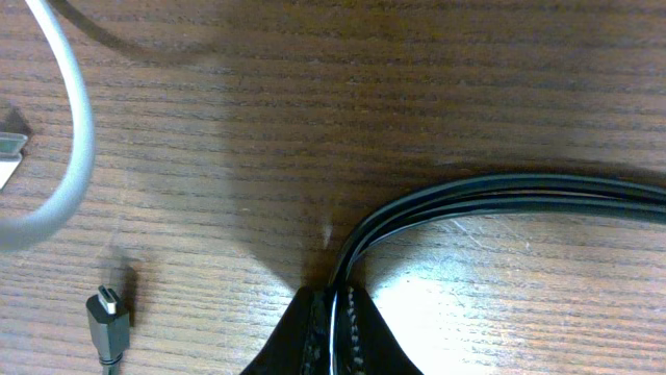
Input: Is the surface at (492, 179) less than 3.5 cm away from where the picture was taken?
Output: no
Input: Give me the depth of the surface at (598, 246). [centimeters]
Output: about 8 cm
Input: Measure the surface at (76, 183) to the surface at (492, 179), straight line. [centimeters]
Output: about 10 cm
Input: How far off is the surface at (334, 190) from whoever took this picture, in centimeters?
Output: about 8 cm
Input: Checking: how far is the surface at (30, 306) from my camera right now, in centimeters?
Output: about 11 cm
